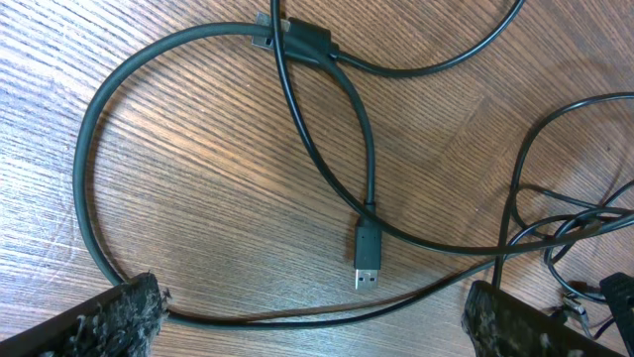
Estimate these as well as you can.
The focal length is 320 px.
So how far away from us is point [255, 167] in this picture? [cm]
15 centimeters

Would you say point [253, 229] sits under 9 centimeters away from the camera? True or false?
False

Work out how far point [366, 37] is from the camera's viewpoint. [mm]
138 millimeters

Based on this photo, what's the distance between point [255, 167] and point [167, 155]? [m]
0.04 meters

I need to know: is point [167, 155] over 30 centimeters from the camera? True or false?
False

